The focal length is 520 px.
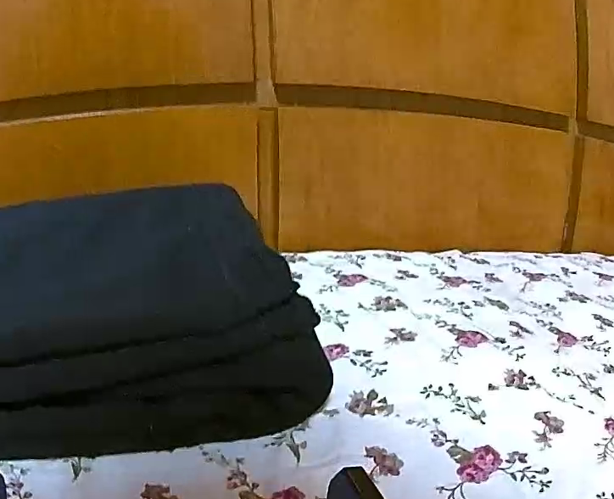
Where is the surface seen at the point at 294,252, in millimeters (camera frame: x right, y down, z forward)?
(-12, 3, 516)

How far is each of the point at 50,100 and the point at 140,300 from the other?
28.7 centimetres

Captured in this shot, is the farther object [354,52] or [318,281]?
[354,52]

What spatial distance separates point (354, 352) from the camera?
0.311m

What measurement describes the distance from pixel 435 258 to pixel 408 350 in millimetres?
195

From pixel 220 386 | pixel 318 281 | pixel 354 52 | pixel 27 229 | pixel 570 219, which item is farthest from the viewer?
pixel 570 219

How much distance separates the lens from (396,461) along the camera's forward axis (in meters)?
0.224

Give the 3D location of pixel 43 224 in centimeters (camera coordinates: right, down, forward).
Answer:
(-17.4, -2.1, 31.7)

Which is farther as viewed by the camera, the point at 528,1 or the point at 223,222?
the point at 528,1

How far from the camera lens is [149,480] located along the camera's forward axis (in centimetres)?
20.0

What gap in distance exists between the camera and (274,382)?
23.3 centimetres

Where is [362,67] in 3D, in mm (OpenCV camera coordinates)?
(60, -174, 483)

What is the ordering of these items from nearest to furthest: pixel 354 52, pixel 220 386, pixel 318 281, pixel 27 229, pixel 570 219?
pixel 220 386 → pixel 27 229 → pixel 318 281 → pixel 354 52 → pixel 570 219

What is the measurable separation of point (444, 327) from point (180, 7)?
1.119ft

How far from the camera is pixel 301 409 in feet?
0.797

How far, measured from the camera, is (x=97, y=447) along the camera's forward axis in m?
0.208

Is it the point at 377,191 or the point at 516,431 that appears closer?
the point at 516,431

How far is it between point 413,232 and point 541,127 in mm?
208

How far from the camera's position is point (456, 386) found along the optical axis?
282mm

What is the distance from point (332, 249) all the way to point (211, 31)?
0.240 m

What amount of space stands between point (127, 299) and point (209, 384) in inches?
2.21

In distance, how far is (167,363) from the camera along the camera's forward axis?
210 millimetres

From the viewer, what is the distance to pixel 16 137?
0.414m
